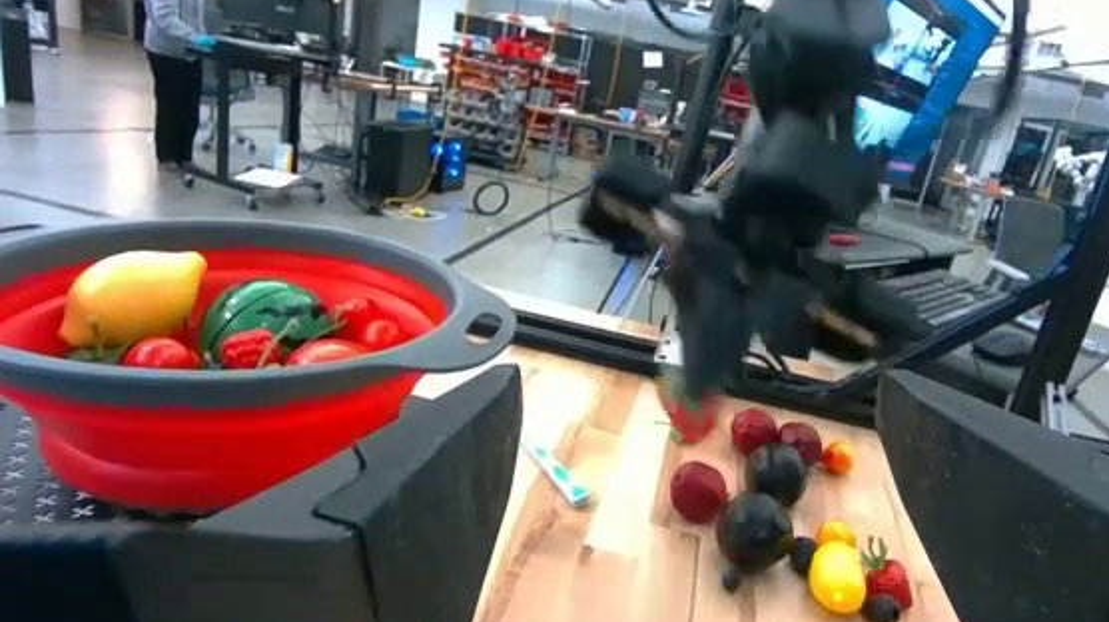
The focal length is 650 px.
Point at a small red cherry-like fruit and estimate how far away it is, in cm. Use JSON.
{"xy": [699, 485], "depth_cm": 53.8}
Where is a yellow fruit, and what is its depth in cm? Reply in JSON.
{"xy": [130, 298], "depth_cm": 28.3}
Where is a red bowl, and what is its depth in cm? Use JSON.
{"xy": [170, 441], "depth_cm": 21.4}
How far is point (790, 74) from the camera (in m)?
0.306
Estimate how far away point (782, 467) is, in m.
0.567
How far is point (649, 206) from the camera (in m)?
0.331
